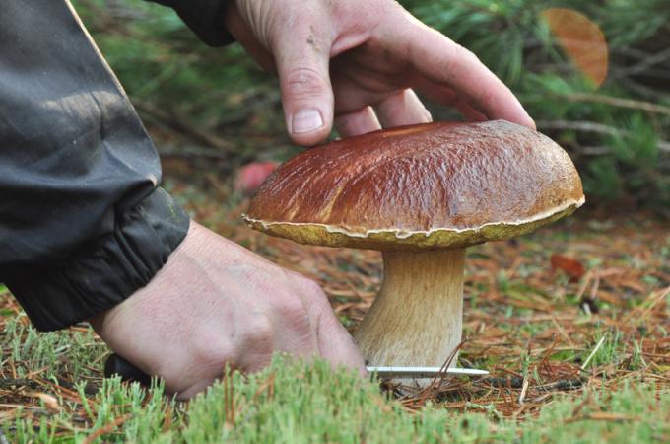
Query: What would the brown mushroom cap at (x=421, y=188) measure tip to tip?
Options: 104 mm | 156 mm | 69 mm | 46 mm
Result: 156 mm
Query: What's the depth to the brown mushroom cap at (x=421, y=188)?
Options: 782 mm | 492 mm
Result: 492 mm
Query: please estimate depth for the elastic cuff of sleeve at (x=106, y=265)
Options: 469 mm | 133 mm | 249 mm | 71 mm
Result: 469 mm
